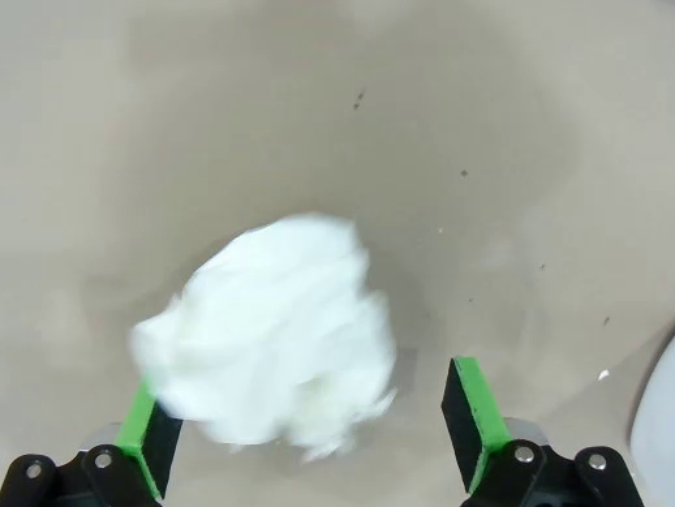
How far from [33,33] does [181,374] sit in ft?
0.336

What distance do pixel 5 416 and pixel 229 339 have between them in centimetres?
14.7

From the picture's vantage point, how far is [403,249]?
0.460 ft

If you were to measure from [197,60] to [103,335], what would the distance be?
9.7 centimetres

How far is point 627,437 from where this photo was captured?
19.7 cm

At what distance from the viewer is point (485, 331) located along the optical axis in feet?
0.515

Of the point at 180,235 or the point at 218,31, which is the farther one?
the point at 180,235

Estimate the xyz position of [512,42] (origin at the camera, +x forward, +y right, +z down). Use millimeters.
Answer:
(113, 47, -57)

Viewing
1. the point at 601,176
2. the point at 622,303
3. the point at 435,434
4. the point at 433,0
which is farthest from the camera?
the point at 435,434

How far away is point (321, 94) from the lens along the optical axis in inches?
4.66

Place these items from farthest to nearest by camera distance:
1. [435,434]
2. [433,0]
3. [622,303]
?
1. [435,434]
2. [622,303]
3. [433,0]

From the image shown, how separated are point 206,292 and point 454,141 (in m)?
0.077

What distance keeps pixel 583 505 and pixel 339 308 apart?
2.94 inches

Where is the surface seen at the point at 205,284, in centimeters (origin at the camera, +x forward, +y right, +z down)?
(11.5, -3.3, 0.8)

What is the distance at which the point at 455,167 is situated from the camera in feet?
0.425

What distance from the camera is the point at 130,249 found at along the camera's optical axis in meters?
0.135

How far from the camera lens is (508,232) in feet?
0.459

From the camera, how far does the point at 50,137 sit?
4.62 inches

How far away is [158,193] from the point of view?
12.8 centimetres

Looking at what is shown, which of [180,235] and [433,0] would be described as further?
[180,235]

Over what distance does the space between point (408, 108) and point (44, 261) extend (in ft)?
0.401

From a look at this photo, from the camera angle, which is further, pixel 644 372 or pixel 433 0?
pixel 644 372

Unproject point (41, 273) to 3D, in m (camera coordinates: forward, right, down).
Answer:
(0.137, -0.099, 0.006)
